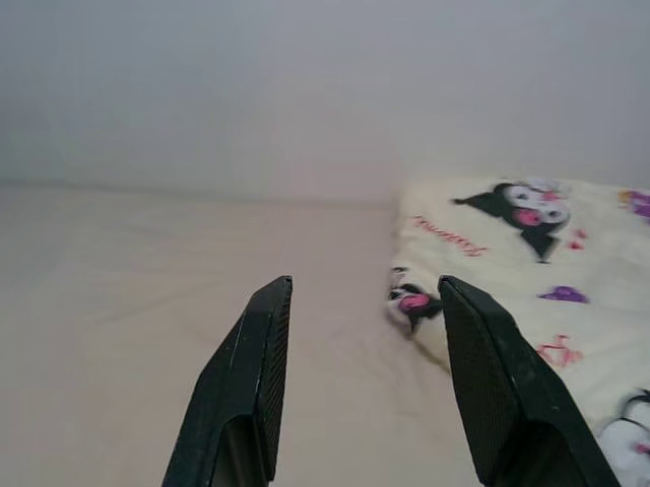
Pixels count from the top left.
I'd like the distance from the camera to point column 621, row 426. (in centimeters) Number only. 37.1
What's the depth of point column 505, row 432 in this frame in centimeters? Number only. 7.0
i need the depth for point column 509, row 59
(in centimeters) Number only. 81.1
